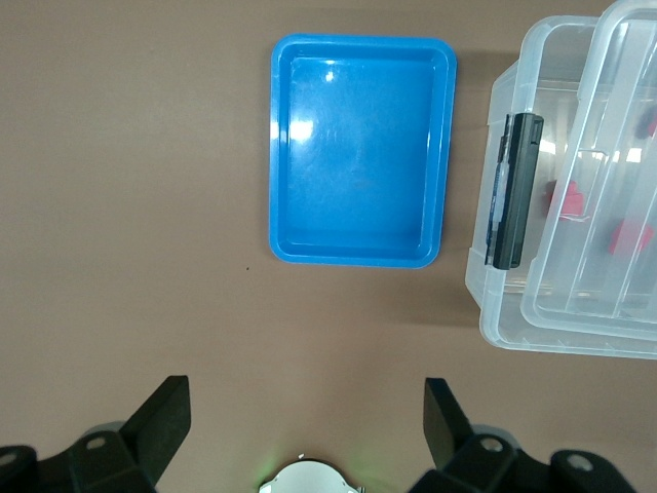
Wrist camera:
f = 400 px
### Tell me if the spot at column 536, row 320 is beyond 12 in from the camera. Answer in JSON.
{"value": true}

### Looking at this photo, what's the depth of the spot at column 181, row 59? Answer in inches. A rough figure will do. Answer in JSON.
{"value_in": 23}

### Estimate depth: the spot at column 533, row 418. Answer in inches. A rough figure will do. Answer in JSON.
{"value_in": 28}

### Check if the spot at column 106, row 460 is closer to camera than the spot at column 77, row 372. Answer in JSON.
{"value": true}

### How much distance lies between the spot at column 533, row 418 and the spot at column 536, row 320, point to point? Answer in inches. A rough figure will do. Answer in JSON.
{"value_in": 10}

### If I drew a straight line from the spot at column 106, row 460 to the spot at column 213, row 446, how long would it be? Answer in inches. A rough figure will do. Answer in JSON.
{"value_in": 29}

